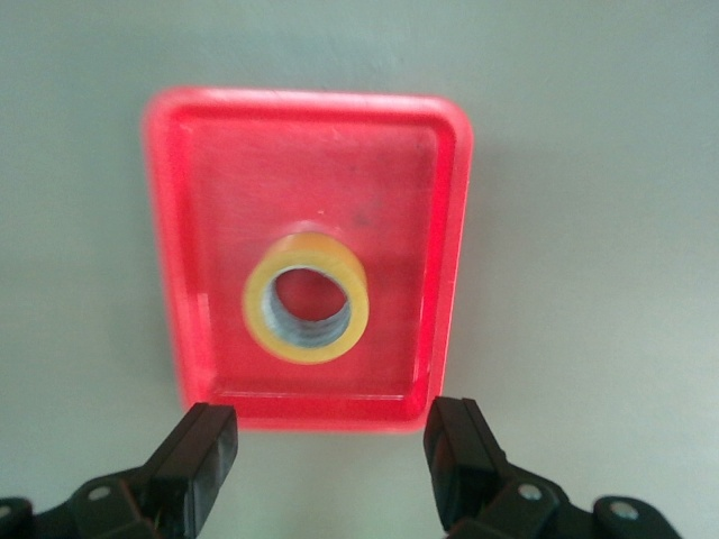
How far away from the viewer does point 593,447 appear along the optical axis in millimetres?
512

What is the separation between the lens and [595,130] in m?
0.38

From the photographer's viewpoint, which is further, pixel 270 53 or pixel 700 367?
pixel 700 367

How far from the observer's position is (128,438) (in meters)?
0.50

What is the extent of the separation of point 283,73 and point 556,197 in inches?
10.46

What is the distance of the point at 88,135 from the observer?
0.37 metres

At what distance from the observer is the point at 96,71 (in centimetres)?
35.5

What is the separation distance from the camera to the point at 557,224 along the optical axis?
0.41 m

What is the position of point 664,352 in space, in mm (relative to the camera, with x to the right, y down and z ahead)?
(326, 87, 464)

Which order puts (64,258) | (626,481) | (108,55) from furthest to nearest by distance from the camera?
(626,481) > (64,258) > (108,55)

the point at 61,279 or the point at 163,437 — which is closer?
the point at 61,279

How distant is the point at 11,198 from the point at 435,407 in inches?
16.67

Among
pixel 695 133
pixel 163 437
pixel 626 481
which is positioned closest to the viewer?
pixel 695 133

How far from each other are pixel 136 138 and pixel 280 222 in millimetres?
142

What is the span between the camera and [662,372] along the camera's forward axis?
47.4 cm

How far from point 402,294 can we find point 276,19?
0.871ft

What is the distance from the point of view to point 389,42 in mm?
351

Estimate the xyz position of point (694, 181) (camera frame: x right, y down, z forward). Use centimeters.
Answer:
(30.6, -8.3, 39.6)

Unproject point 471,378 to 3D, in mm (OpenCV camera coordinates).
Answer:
(119, 117, 473)

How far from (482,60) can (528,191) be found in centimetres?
12.2

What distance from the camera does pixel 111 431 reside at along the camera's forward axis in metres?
0.49

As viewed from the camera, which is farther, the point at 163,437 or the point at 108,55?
the point at 163,437

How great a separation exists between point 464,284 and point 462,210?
88 mm
